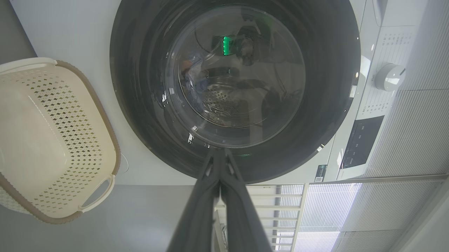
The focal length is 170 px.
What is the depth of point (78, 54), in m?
0.359
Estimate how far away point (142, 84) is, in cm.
34.4
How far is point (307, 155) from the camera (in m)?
0.371
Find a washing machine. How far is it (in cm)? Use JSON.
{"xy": [242, 76], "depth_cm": 37.3}
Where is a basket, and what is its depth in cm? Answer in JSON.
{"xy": [60, 151], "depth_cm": 42.6}
